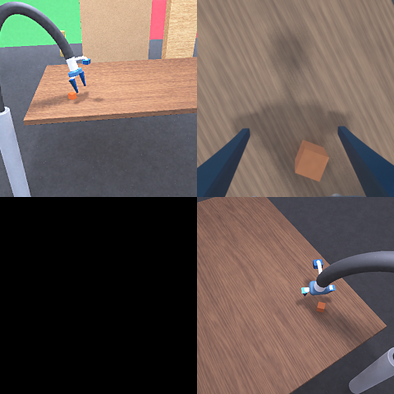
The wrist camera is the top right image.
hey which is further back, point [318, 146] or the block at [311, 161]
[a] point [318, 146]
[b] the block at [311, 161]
a
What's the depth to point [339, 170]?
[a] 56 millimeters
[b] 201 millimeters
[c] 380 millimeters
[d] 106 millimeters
b
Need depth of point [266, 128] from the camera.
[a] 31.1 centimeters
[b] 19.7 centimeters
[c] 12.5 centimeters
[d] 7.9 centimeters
b
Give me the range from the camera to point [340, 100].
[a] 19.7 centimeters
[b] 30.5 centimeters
a
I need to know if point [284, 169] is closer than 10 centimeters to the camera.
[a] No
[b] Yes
a
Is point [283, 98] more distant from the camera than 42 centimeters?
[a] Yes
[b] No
b
